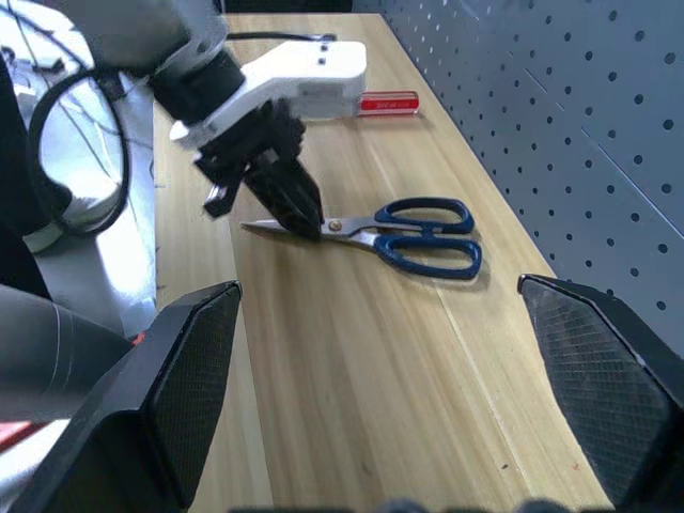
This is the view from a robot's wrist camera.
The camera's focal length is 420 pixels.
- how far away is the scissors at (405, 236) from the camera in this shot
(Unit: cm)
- I'd say 32.3 centimetres.
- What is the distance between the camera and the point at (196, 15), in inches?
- It's about 7.9 inches away.
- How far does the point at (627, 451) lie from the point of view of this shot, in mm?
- Close to 67 millimetres.
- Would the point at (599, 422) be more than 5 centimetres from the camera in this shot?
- yes
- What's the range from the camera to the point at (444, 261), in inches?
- Roughly 12.7 inches.
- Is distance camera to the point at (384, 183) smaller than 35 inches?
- yes
